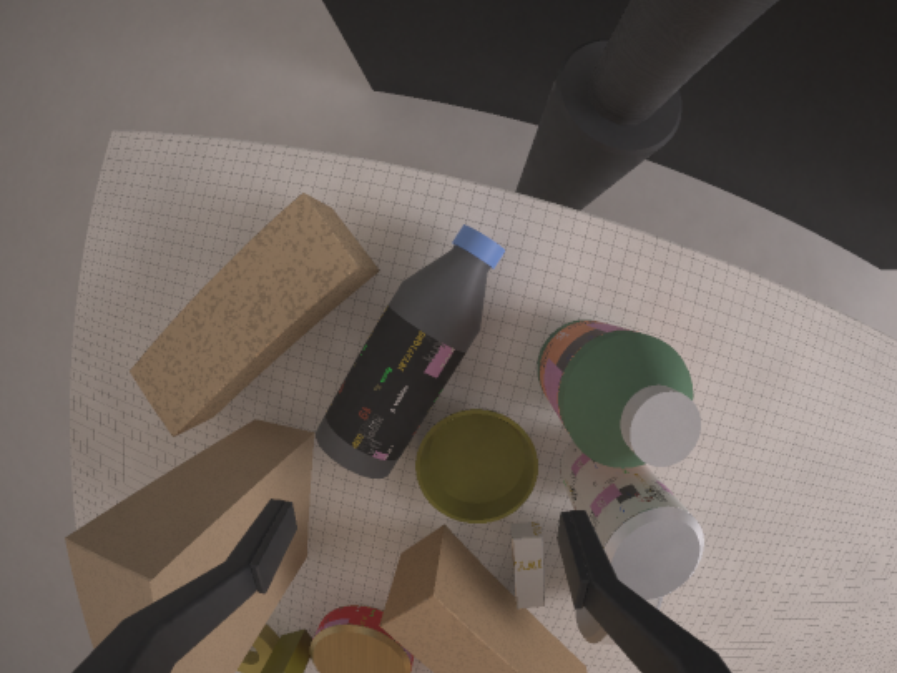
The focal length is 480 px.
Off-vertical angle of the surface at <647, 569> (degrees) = 90
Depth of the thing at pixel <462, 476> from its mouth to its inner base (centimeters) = 1.8
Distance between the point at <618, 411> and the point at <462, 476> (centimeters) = 16.4
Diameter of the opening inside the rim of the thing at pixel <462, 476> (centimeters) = 7.5
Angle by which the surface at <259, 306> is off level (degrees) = 0
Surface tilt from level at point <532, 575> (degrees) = 0
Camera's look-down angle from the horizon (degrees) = 83
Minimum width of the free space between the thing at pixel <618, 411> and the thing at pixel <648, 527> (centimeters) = 1.1
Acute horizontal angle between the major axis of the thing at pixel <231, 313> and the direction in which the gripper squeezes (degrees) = 39
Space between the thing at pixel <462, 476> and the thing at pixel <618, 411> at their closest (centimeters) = 2.4
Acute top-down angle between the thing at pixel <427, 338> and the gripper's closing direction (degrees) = 59
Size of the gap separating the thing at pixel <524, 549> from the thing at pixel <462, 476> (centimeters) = 1.8
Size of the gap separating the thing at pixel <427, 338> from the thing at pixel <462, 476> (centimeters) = 0.7
